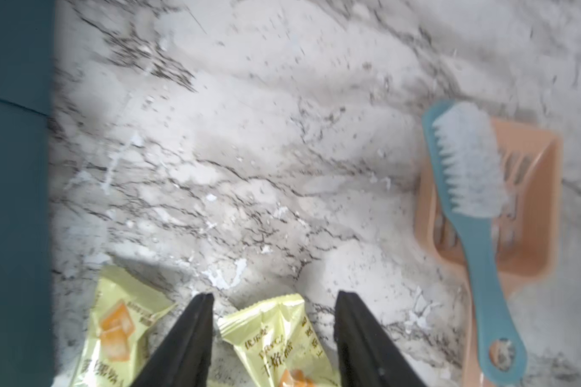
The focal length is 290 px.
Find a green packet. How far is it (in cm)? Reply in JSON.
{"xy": [269, 331], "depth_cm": 16.1}
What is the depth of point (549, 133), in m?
0.187
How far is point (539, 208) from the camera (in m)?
0.193
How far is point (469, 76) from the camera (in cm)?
21.2
